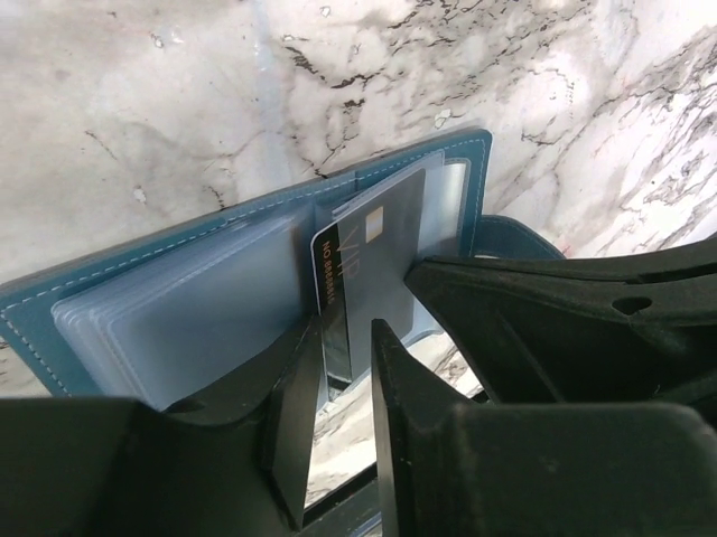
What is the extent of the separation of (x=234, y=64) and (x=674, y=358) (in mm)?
137

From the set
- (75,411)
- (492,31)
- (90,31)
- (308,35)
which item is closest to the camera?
(75,411)

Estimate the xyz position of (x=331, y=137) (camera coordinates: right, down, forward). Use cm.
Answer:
(-0.9, -4.0, 12.9)

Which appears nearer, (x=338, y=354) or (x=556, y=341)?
(x=556, y=341)

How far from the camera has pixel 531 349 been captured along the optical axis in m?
0.150

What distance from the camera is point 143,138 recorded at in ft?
0.331

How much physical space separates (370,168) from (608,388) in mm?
102

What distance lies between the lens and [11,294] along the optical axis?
0.326 ft

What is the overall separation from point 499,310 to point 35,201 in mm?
137

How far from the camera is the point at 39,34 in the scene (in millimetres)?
82

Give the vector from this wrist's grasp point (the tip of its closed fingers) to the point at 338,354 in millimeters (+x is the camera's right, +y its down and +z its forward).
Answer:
(-2, 12, 20)

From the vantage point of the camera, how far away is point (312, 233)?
0.439ft

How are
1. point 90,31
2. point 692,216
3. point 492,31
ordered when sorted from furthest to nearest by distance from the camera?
point 692,216 > point 492,31 > point 90,31

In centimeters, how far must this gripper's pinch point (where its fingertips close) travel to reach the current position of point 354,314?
1.3

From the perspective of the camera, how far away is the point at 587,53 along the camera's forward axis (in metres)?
0.176

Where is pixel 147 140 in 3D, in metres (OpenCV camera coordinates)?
(-0.050, -0.031, 0.102)

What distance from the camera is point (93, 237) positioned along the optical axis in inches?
4.20

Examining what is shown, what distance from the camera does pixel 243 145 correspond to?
0.380 feet

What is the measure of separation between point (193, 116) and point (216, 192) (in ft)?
0.069

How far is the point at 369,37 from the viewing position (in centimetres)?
11.9

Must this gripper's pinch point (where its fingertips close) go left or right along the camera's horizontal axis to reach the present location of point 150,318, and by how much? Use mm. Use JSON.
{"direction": "left", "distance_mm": 45}

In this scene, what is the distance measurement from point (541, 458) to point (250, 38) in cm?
10.6

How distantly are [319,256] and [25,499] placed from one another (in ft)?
0.338

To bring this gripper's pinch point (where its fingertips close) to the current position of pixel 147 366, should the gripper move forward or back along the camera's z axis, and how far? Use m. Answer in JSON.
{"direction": "back", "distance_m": 0.039}

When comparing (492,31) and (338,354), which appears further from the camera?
(338,354)

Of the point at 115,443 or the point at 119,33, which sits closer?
the point at 115,443

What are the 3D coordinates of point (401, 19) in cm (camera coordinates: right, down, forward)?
(1.1, -7.1, 12.2)
